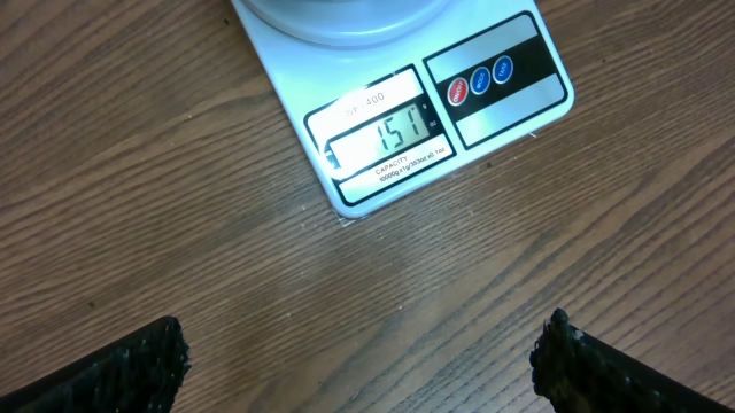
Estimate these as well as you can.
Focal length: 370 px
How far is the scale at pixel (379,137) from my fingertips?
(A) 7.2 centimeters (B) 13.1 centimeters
(B) 13.1 centimeters
